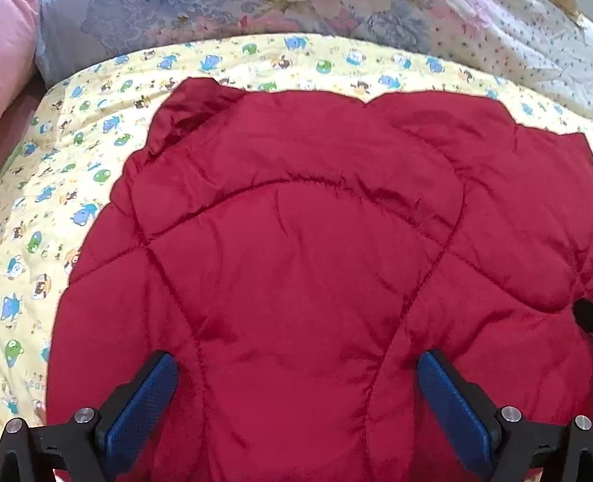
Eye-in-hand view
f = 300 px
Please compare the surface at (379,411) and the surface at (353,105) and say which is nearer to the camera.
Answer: the surface at (379,411)
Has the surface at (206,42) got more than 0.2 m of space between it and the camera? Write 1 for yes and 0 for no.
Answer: 1
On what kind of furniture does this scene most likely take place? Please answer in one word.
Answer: Bed
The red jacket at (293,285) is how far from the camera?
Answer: 0.12 m
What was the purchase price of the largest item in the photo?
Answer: The purchase price cannot be determined from the photo.
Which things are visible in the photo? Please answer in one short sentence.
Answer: The photo shows a red quilted item, a pale yellow cartoon-print fabric, floral fabric, part of a pink item, and black gripper fingers with blue pads.
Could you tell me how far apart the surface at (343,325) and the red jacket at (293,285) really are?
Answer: 0.03 m
